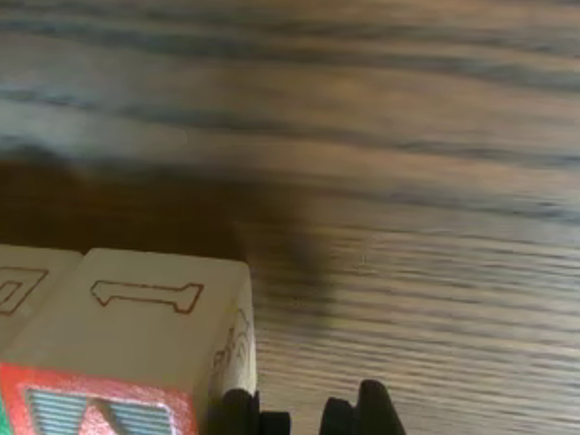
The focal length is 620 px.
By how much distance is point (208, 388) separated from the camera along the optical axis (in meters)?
0.087

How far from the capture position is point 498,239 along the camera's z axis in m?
0.095

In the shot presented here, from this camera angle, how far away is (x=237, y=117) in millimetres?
94

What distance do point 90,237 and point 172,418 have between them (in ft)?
0.136

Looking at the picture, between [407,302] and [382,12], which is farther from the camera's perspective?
[407,302]

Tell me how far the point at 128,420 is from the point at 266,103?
0.160 ft

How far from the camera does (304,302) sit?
108 millimetres

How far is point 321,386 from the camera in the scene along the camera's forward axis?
0.117m

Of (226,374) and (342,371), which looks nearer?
(226,374)

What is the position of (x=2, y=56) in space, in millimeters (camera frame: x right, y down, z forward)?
(-46, -26, 96)

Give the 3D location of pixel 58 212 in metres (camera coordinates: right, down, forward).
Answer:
(-0.042, -0.001, 0.109)

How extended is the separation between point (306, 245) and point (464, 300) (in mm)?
27

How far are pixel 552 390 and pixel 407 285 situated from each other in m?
0.031

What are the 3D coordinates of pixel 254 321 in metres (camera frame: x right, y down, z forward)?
(-0.007, 0.019, 0.113)

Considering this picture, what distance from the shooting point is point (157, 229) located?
0.107m

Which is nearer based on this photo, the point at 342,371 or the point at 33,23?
the point at 33,23

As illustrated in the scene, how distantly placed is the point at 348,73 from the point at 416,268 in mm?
34

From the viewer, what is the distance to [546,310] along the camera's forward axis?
3.93 inches

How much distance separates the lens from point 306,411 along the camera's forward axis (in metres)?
0.121

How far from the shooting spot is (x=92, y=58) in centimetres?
9.3

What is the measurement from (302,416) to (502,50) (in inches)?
3.05
